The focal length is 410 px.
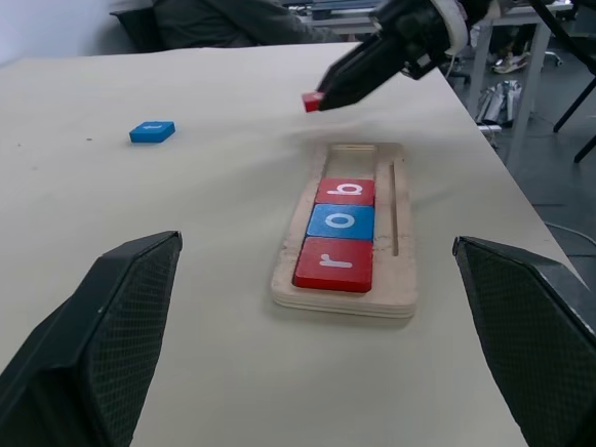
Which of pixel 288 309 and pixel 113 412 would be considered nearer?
pixel 113 412

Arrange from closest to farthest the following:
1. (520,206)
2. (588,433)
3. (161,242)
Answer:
(588,433) → (161,242) → (520,206)

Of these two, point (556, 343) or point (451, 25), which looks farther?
point (451, 25)

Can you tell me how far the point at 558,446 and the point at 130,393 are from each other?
0.072 m

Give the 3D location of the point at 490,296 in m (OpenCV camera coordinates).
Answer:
(0.041, 0.016, 0.086)

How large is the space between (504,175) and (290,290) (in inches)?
6.43

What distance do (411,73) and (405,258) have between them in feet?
0.595

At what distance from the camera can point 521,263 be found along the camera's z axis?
7.5 centimetres

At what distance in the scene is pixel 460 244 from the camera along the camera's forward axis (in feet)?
0.331

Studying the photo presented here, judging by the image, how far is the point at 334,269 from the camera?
0.163 meters

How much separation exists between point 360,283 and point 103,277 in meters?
0.105

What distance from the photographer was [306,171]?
10.38 inches

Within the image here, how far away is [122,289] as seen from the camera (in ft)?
0.219

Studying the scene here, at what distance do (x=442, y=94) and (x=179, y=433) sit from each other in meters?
0.348

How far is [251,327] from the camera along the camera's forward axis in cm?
15.3

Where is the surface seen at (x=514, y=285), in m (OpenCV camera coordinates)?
(0.041, 0.012, 0.077)

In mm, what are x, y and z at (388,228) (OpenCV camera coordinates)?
(43, 2, 191)

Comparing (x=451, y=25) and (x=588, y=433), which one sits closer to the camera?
(x=588, y=433)

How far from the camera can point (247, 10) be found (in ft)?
3.450

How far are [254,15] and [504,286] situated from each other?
1137mm

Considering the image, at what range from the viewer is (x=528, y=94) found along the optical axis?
1.412m

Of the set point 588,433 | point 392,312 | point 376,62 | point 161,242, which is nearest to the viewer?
point 588,433

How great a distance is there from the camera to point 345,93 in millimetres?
295
